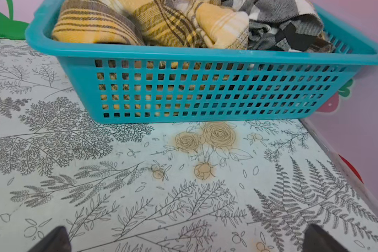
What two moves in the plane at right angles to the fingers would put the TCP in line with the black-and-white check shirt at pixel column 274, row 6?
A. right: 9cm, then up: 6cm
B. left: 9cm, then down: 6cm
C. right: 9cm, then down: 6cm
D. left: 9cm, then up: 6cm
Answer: A
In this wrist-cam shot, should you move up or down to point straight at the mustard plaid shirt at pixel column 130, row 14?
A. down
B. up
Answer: B
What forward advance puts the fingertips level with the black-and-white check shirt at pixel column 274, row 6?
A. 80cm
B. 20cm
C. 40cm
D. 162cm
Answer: B
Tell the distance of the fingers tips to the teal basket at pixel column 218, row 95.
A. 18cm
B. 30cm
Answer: A
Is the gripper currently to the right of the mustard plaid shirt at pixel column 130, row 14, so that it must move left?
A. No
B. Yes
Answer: B
